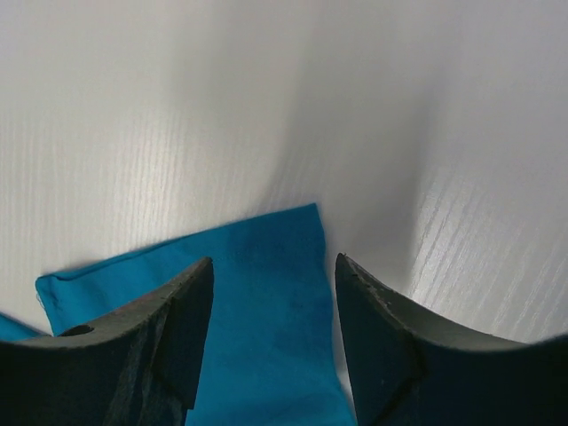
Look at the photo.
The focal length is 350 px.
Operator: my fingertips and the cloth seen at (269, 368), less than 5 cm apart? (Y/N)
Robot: N
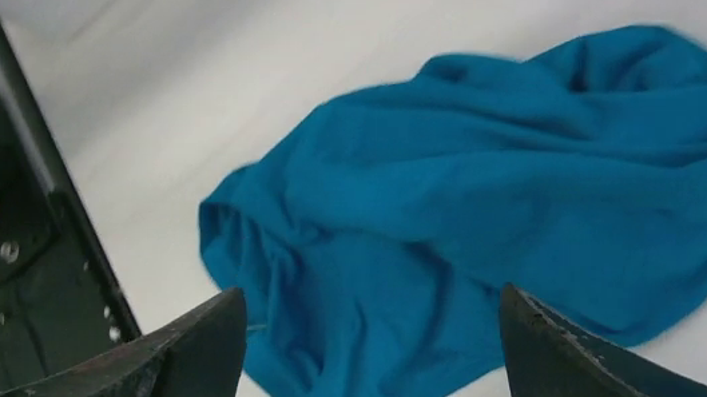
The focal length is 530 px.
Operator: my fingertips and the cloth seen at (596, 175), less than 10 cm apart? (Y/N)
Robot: N
